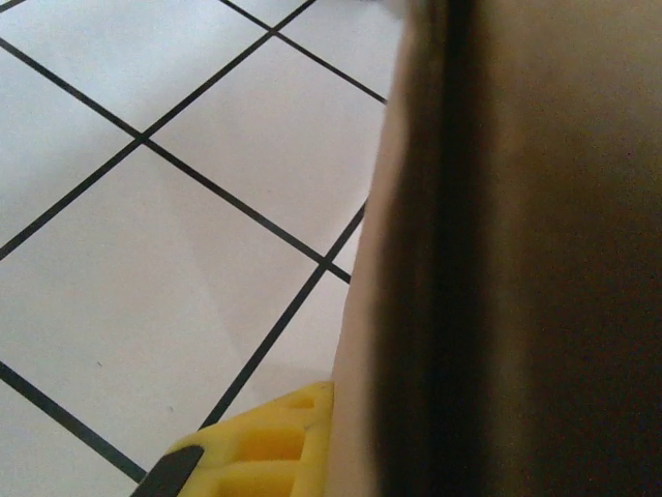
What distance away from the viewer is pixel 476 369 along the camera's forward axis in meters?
0.150

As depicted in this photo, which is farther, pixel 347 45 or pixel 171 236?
pixel 347 45

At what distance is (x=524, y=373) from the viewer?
0.149 m

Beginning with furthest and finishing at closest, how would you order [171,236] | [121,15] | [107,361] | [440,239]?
1. [121,15]
2. [440,239]
3. [171,236]
4. [107,361]

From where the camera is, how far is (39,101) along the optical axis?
0.180 meters

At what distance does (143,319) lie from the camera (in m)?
0.152

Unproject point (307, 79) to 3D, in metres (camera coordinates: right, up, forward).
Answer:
(-0.011, 0.091, 0.218)

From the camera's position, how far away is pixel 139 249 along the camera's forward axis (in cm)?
16.2

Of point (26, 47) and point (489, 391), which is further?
point (26, 47)

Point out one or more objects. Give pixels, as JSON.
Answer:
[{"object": "cardboard", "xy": [498, 259]}]

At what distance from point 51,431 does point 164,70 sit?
163mm

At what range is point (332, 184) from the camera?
0.632ft

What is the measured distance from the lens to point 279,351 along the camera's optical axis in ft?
0.514

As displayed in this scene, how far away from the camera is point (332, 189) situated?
0.628 feet

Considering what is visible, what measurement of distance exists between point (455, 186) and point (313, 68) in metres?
0.100

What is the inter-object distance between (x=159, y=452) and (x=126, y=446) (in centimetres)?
1.1

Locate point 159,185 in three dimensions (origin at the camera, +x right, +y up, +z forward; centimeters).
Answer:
(-7.3, 2.8, 17.5)

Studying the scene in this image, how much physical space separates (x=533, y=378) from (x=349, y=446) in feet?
0.363
